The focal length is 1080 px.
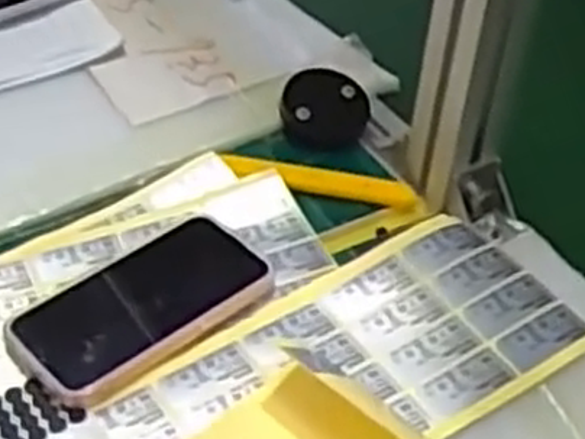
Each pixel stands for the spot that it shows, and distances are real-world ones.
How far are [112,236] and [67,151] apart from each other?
0.09m

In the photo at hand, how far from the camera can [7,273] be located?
24.51 inches

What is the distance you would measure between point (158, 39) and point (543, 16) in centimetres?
42.0

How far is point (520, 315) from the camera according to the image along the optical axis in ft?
2.00

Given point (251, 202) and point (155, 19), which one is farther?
point (155, 19)

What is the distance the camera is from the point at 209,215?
0.66 meters

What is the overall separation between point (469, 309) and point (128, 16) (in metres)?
0.37

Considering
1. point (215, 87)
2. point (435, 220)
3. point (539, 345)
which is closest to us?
point (539, 345)

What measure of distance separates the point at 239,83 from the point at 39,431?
30.8 centimetres

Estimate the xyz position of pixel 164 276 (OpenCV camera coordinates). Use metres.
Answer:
(-0.074, 0.033, 0.621)

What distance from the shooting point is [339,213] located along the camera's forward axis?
68.8cm

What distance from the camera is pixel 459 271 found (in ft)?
2.07

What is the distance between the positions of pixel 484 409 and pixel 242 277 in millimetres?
151

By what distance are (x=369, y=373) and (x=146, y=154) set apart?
223 mm

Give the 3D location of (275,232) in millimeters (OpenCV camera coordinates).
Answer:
(-10, 8, 659)

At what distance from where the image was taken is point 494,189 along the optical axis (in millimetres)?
675

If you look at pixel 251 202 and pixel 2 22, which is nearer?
pixel 251 202

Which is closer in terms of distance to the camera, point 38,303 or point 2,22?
point 38,303

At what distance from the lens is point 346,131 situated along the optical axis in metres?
0.73

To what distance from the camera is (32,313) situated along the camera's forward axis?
591mm

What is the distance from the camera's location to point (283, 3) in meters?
0.83

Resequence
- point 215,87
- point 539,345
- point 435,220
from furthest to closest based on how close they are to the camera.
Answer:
1. point 215,87
2. point 435,220
3. point 539,345

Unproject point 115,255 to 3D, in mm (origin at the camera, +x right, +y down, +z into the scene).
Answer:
(-107, 22, 642)
